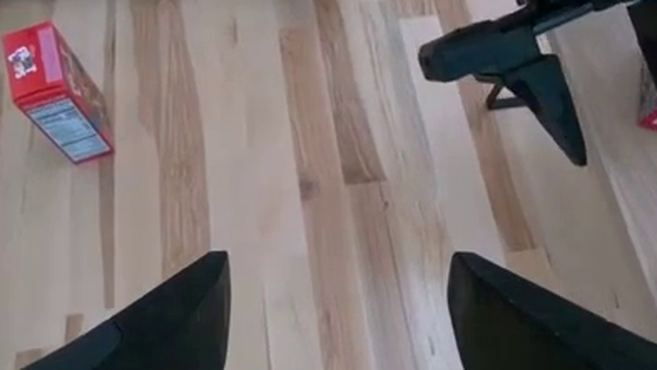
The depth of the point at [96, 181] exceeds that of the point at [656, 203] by 153 millimetres.
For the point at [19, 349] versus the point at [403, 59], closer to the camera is the point at [19, 349].
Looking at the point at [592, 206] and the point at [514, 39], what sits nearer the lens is the point at [514, 39].
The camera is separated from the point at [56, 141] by 474 millimetres.
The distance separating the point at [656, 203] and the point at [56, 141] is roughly 476 millimetres.
